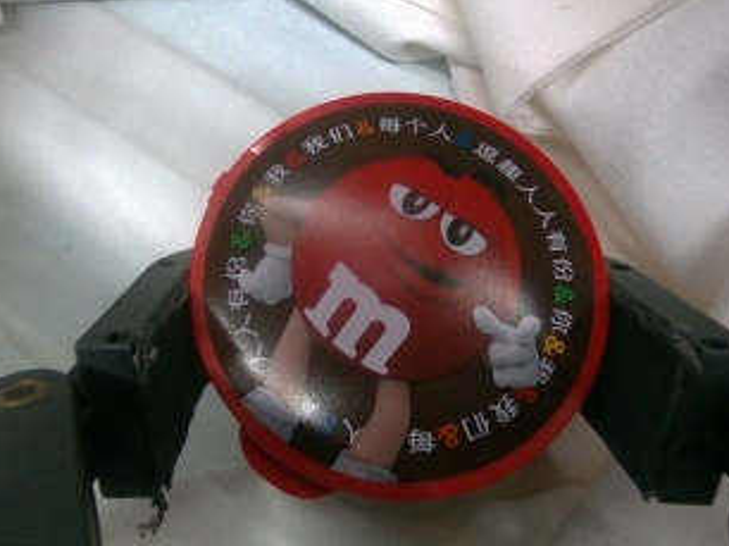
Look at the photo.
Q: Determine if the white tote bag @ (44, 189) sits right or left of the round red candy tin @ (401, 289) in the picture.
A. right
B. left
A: B
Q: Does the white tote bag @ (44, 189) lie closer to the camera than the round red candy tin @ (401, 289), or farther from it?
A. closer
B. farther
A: B
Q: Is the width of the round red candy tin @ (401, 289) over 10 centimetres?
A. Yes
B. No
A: B
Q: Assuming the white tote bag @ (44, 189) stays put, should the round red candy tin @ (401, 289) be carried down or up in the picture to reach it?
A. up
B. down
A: A
